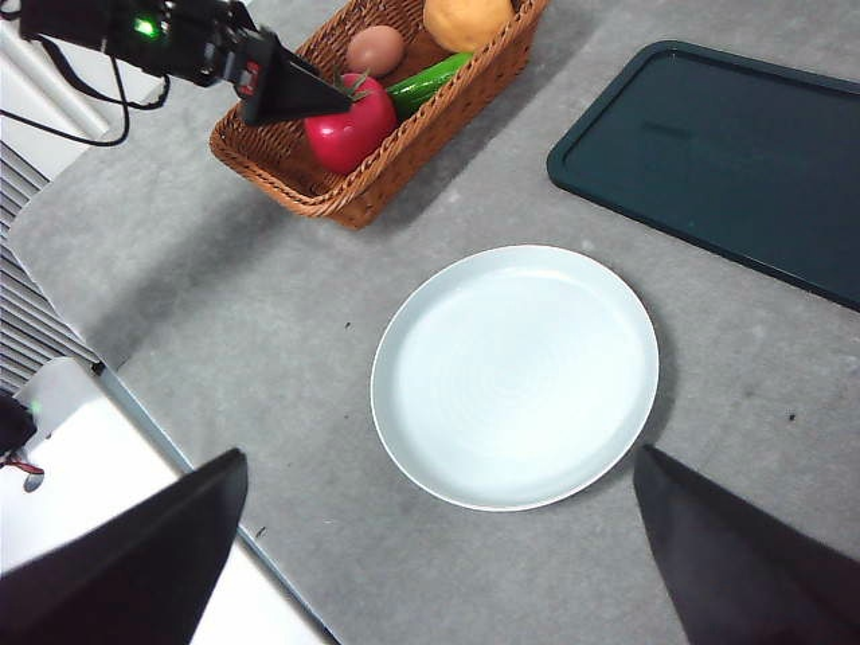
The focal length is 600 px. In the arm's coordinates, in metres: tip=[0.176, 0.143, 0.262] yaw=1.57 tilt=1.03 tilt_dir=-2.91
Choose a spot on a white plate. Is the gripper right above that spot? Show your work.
White plate: pixel (515, 376)
Going straight down, the gripper lands at: (604, 641)
Error right in the picture: about -0.032 m
Error up in the picture: about 0.153 m
Picture right, in the arm's axes = (cos(yaw), sin(yaw)) = (cos(1.57), sin(1.57)) = (0.001, 1.000)
Picture up, in the arm's axes = (-sin(yaw), cos(yaw)) = (-1.000, 0.001)
Move = error right * picture right + error up * picture up = -0.032 * (0.001, 1.000) + 0.153 * (-1.000, 0.001) = (-0.153, -0.032) m
New position = tip + move = (0.176, 0.143) + (-0.153, -0.032) = (0.023, 0.111) m
Distance to move = sqrt((-0.153)^2 + (-0.032)^2) = 0.156 m
Lined up (within 0.02 m)? 0.156 >= 0.02, so no
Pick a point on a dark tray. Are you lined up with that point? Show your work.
Dark tray: pixel (733, 156)
Going straight down, the gripper lands at: (604, 641)
Error right in the picture: about 0.135 m
Error up in the picture: about 0.295 m
Picture right, in the arm's axes = (cos(yaw), sin(yaw)) = (cos(1.57), sin(1.57)) = (0.001, 1.000)
Picture up, in the arm's axes = (-sin(yaw), cos(yaw)) = (-1.000, 0.001)
Move = error right * picture right + error up * picture up = 0.135 * (0.001, 1.000) + 0.295 * (-1.000, 0.001) = (-0.295, 0.135) m
New position = tip + move = (0.176, 0.143) + (-0.295, 0.135) = (-0.119, 0.278) m
Distance to move = sqrt((-0.295)^2 + 0.135^2) = 0.324 m
Lined up (within 0.02 m)? 0.324 >= 0.02, so no
